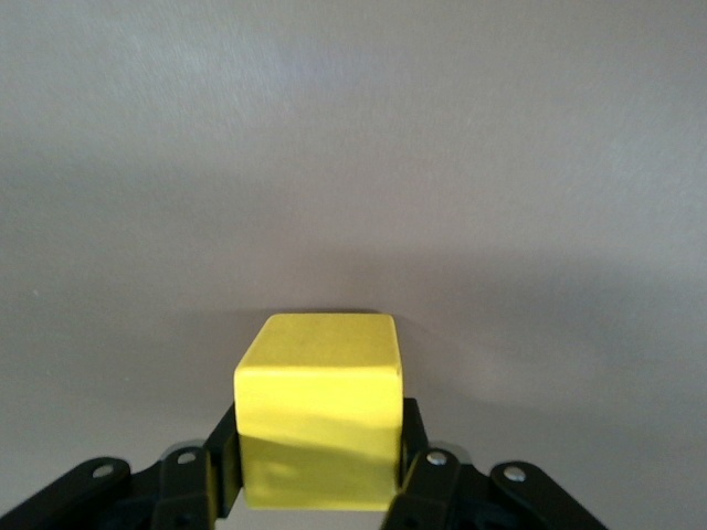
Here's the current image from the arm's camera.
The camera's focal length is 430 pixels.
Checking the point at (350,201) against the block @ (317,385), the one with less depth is the block @ (317,385).
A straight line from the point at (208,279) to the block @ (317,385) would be 7.7 cm long.
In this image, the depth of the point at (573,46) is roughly 15.3 cm.
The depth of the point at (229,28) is 15.7 cm.
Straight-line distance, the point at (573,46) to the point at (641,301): 10.2 cm.
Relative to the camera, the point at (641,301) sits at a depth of 17.1 cm.
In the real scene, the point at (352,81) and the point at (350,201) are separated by 4.5 cm, point to point.
